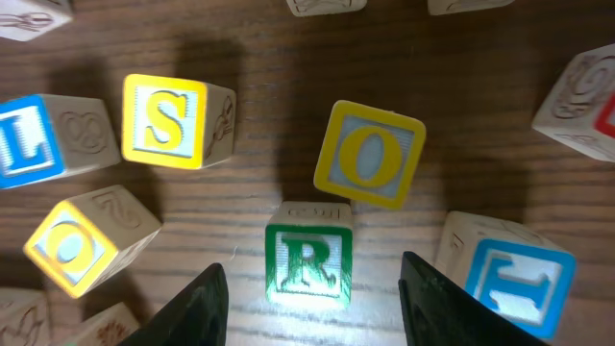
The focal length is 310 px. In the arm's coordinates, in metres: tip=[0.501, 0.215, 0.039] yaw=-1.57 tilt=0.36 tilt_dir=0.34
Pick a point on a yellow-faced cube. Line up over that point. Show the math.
Yellow-faced cube: pixel (375, 138)
Where the gripper would land: (308, 269)
Gap right in the image ≈ 0.021 m
Gap up in the image ≈ 0.045 m
Image right, in the arm's axes = (cos(yaw), sin(yaw)) = (cos(-1.57), sin(-1.57)) = (0.001, -1.000)
Image up, in the arm's axes = (-sin(yaw), cos(yaw)) = (1.000, 0.001)
Move = gap right * image right + gap up * image up = 0.021 * (0.001, -1.000) + 0.045 * (1.000, 0.001) = (0.045, -0.021) m
New position = tip + move = (0.501, 0.215) + (0.045, -0.021) = (0.546, 0.194) m
Length of the move = sqrt(0.045^2 + (-0.021)^2) = 0.050 m
Lined up to begin with (within 0.02 m)? 0.050 >= 0.02, so no
